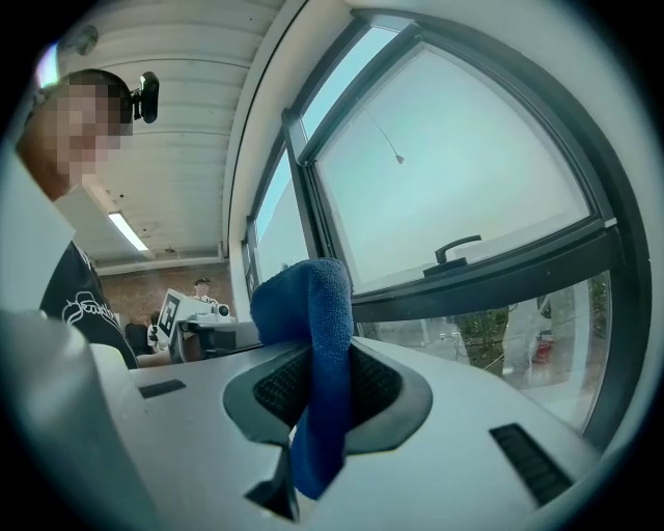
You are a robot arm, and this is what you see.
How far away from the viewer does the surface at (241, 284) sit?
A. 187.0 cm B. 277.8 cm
B.
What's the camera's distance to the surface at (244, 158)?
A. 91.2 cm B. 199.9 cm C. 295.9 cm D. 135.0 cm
D.
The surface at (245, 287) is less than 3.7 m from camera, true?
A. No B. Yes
B.
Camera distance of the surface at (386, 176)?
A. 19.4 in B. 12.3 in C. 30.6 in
A.
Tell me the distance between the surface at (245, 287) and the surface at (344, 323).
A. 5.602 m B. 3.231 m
B.
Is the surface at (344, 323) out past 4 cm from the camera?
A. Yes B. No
A.
